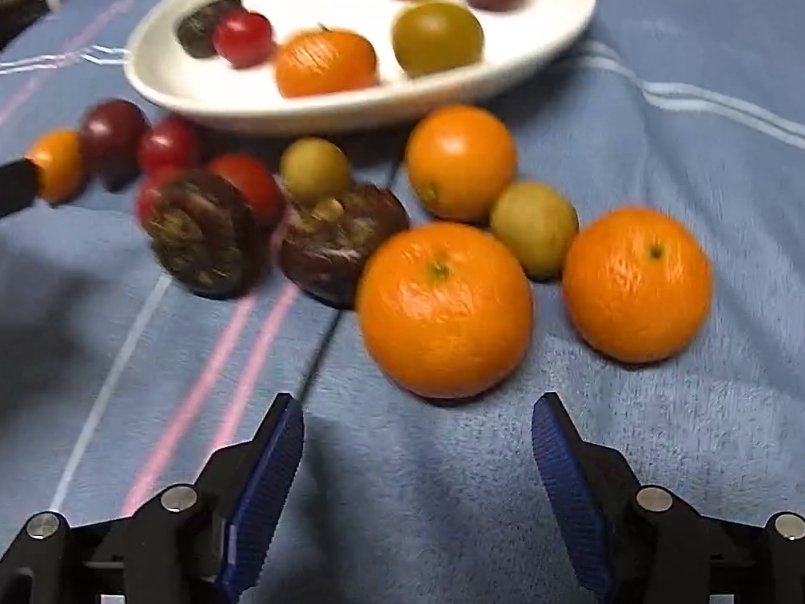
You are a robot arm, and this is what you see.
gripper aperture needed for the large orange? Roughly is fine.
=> 4 cm
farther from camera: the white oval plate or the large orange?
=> the white oval plate
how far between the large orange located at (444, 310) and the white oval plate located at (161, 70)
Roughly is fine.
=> 22 cm
